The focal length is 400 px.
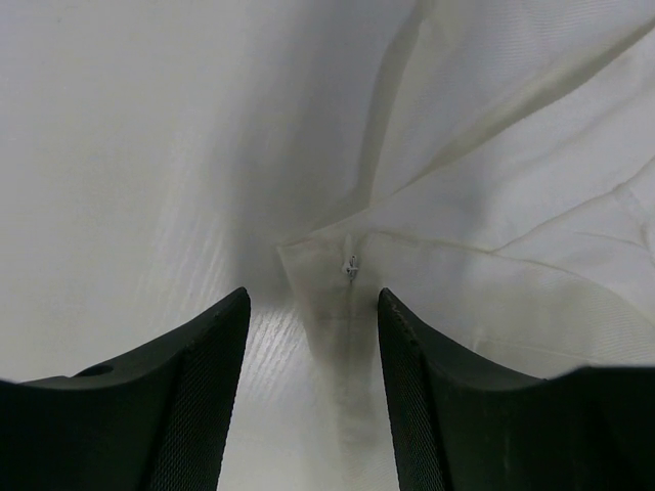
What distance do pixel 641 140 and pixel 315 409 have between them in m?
0.165

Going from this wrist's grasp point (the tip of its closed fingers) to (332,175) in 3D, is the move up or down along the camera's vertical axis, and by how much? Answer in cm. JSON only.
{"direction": "up", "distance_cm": 4.5}

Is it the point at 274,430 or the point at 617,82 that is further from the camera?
the point at 274,430

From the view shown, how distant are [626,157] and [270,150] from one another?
129 mm

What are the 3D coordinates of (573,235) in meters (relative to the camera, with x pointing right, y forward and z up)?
(0.090, 0.146, 0.005)

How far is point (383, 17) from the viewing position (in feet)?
0.469

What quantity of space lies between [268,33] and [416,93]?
2.29 inches

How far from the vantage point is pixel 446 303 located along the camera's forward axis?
0.515 ft

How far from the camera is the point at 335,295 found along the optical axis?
0.161 metres

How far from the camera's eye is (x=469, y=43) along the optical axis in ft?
0.470

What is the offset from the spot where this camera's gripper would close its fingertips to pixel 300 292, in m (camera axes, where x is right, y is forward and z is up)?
(-0.005, 0.016, -0.001)

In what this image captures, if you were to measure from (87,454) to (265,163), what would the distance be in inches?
4.68

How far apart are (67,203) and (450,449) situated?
16.8cm

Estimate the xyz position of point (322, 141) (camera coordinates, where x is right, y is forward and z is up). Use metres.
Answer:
(-0.002, 0.153, 0.041)

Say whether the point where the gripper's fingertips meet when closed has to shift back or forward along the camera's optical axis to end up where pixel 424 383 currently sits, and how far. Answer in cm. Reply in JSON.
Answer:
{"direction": "back", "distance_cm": 7.4}

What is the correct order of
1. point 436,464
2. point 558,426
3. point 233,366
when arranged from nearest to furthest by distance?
point 558,426 < point 436,464 < point 233,366

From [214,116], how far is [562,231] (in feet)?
0.449

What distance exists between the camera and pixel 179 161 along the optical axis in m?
0.157

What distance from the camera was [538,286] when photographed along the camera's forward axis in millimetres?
147

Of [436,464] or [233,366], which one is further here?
[233,366]

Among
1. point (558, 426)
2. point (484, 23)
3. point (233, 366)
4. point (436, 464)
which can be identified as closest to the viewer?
point (558, 426)

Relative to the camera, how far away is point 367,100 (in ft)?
0.490

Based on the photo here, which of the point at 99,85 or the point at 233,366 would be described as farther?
the point at 99,85

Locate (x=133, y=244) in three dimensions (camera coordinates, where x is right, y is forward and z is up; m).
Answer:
(-0.080, 0.165, 0.002)

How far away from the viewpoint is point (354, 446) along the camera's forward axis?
18.4 centimetres

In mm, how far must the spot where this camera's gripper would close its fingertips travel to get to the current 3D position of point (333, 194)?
40

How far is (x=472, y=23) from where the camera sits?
142 millimetres
